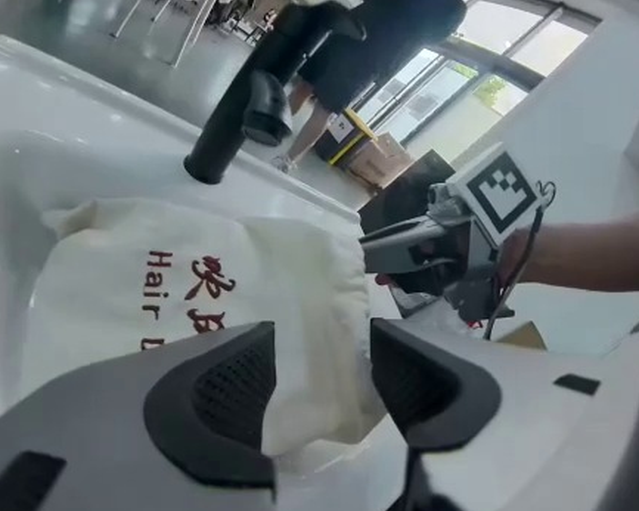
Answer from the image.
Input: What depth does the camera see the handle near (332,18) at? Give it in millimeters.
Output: 96 millimeters or so.
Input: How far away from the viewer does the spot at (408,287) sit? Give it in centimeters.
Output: I'd estimate 24.4 centimeters.
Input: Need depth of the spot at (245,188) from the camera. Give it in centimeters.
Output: Roughly 24.1 centimeters from the viewpoint.
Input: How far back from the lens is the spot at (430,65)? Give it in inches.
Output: Roughly 100.1 inches.
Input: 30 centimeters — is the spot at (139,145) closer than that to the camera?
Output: yes
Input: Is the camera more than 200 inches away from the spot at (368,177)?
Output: no
